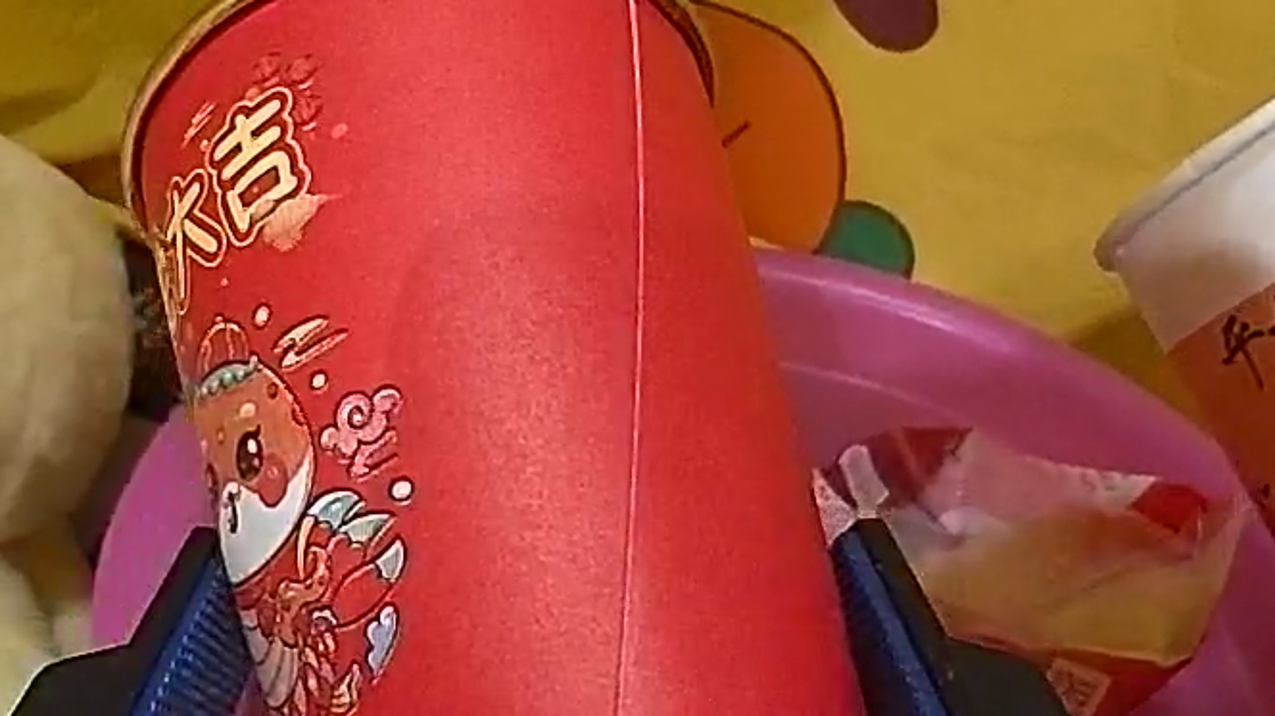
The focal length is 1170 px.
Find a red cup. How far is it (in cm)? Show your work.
Position in the image: (431, 189)
Edge pixels: (208, 462), (765, 321)
Span in pixels = sqrt((765 - 208)^2 + (462 - 321)^2) = 575 px
Real span ≈ 5.2 cm
Distance from the camera = focal length * real span / span in pixels = 1170 * 5.2 / 575 = 10.6 cm
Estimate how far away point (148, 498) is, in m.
0.193
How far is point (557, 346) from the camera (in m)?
0.093
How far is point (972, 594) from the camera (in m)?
0.218
